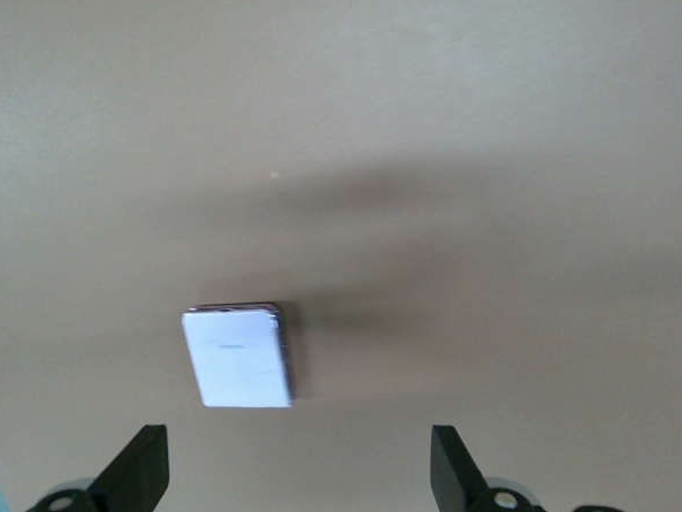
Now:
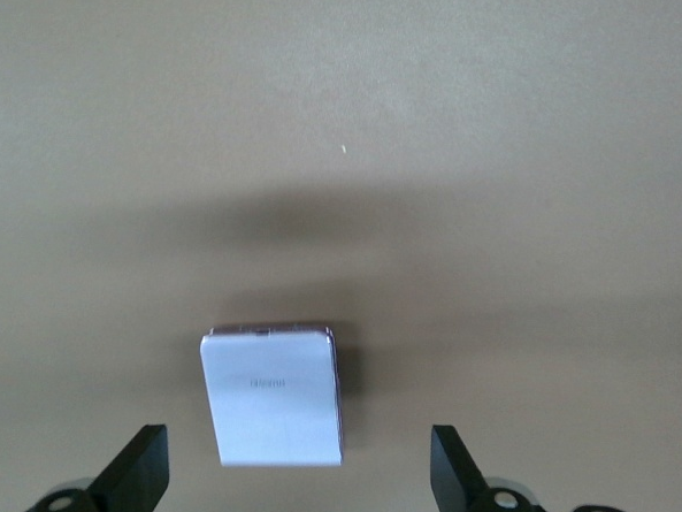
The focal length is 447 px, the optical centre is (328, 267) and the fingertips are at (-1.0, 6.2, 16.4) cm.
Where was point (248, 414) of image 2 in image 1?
[221, 369]
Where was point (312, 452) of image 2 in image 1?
[267, 399]
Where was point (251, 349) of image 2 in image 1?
[218, 322]
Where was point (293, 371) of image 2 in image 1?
[249, 338]
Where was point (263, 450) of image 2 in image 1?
[233, 396]
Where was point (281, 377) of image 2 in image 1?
[240, 343]
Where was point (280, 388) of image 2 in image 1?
[240, 350]
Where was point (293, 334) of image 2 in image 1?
[246, 311]
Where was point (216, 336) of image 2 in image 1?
[193, 313]
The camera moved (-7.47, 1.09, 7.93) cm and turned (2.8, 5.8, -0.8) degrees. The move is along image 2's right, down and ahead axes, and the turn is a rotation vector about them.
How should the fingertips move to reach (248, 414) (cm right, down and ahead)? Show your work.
Match in image 1: (221, 369)
Lens distortion: small
Corrected for the turn = (221, 369) rotated by (-2.8, -5.8, 0.8) degrees = (168, 394)
Parallax in x = 168 - 248 = -80 px
Pixels from centre = 168 - 328 = -160 px
Depth = (focal length * move right - pixels from centre * move ahead) / parallax = (447 * (-7.47) - (-160) * 7.93) / (-80) = (-3339.09 - (-1268.8)) / (-80) = -2070.29 / (-80) = 25.9 cm
Right of the camera = (x - centre x) * depth / focal length = (248 - 328) * 25.9 / 447 = -4.6 cm
Down from the camera = (y - centre y) * depth / focal length = (414 - 267) * 25.9 / 447 = 8.5 cm
From the fingertips = (right, down, depth) - fingertips = (-4.6, 8.5, 25.9) - (-1.0, 6.2, 16.4) = (-3.6, 2.3, 9.5) cm
Would the fingertips close on that exact spot? no
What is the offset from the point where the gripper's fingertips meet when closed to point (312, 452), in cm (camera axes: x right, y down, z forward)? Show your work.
Match in image 1: (267, 399)
Lens distortion: small
Corrected for the turn = (267, 399) rotated by (-2.8, -5.8, 0.8) degrees = (217, 425)
Parallax in x = 217 - 312 = -95 px
Pixels from centre = 217 - 328 = -111 px
Depth = (focal length * move right - pixels from centre * move ahead) / parallax = (447 * (-7.47) - (-111) * 7.93) / (-95) = (-3339.09 - (-880.23)) / (-95) = -2458.86 / (-95) = 25.9 cm
Right of the camera = (x - centre x) * depth / focal length = (312 - 328) * 25.9 / 447 = -0.9 cm
Down from the camera = (y - centre y) * depth / focal length = (452 - 267) * 25.9 / 447 = 10.7 cm
From the fingertips = (right, down, depth) - fingertips = (-0.9, 10.7, 25.9) - (-1.0, 6.2, 16.4) = (0.1, 4.5, 9.5) cm
Would the fingertips close on that exact spot? no
